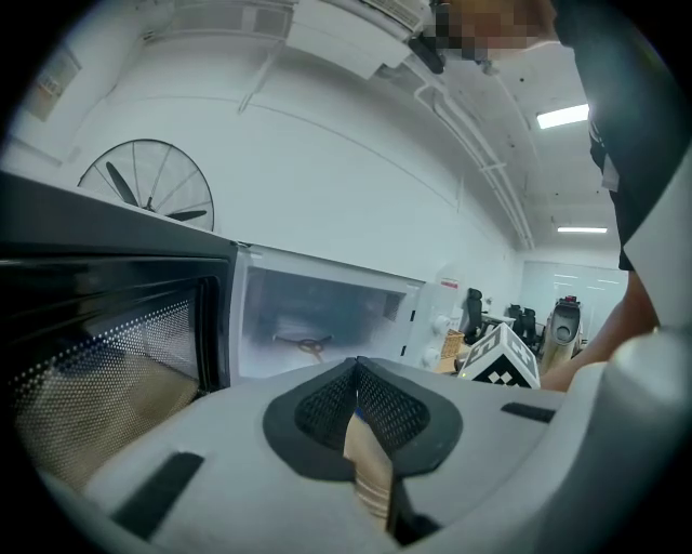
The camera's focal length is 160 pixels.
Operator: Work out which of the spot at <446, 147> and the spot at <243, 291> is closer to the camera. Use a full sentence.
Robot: Out of the spot at <446, 147> and the spot at <243, 291>, closest to the camera is the spot at <243, 291>.
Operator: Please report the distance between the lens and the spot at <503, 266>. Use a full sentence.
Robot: The spot at <503, 266> has a depth from the camera of 9.4 feet.
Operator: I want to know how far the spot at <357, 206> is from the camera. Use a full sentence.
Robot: Measured from the camera, the spot at <357, 206> is 4.3 feet away.
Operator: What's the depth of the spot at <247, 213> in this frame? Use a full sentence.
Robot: The range from the camera to the spot at <247, 213> is 3.1 feet.
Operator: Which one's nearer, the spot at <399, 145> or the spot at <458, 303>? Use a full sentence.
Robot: Between the spot at <399, 145> and the spot at <458, 303>, the one more in the foreground is the spot at <399, 145>.
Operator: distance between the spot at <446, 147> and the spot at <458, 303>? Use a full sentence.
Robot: The spot at <458, 303> lies at a distance from the spot at <446, 147> of about 7.4 feet.
